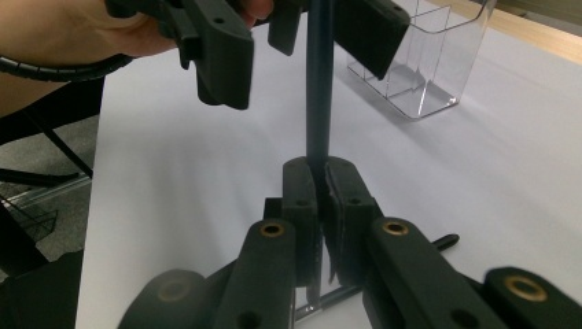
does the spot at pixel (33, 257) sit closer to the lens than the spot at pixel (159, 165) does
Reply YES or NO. NO
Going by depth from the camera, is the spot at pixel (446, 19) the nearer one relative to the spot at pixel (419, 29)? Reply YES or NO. NO
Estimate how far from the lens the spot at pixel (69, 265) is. 34.1 cm
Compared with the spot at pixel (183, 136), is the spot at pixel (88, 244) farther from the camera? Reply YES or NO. NO
